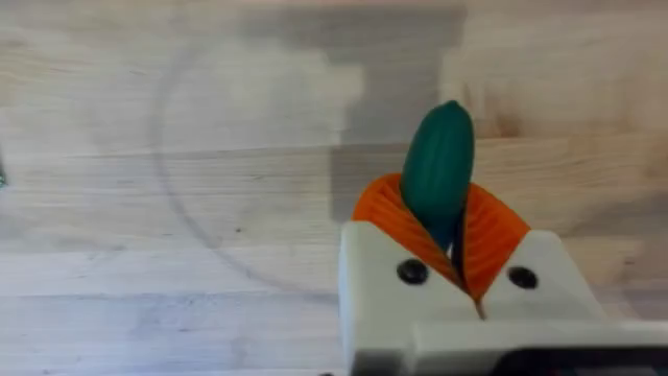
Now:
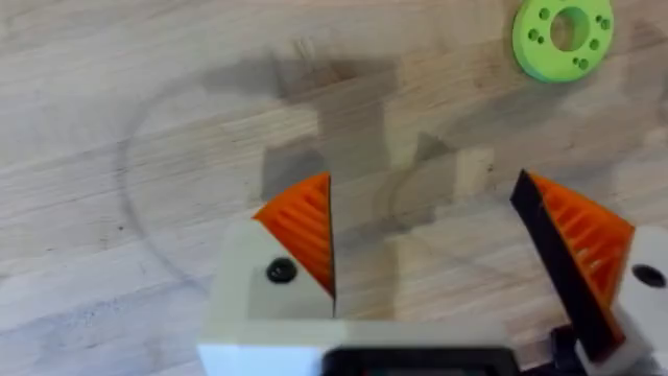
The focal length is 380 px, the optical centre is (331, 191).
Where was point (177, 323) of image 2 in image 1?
[268, 332]
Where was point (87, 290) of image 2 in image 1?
[192, 280]
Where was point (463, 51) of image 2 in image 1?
[645, 135]
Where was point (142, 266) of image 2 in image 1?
[249, 271]
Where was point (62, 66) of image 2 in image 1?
[221, 56]
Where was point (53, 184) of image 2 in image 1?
[185, 172]
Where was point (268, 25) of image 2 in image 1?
[442, 60]
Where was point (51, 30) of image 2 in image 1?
[219, 17]
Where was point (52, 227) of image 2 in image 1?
[174, 213]
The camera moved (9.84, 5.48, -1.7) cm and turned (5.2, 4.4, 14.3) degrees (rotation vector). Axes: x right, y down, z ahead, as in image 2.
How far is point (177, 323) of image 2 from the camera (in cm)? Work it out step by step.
In image 1: (268, 332)
Lens distortion: small
Corrected for the turn = (268, 332) rotated by (-5.2, -4.4, -14.3) degrees = (278, 390)
Disparity in x = 278 - 177 = 101 px
Pixels from centre = 278 - 331 = -53 px
Depth = (focal length * move right - pixels from centre * move ahead) / disparity = (380 * 9.84 - (-53) * (-1.7)) / 101 = (3739.2 - 90.1) / 101 = 3649.1 / 101 = 36.1 cm
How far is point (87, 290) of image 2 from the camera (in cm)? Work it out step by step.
In image 1: (192, 280)
Lens distortion: small
Corrected for the turn = (192, 280) rotated by (-5.2, -4.4, -14.3) degrees = (186, 358)
Disparity in x = 186 - 87 = 99 px
Pixels from centre = 186 - 331 = -145 px
Depth = (focal length * move right - pixels from centre * move ahead) / disparity = (380 * 9.84 - (-145) * (-1.7)) / 99 = (3739.2 - 246.5) / 99 = 3492.7 / 99 = 35.3 cm
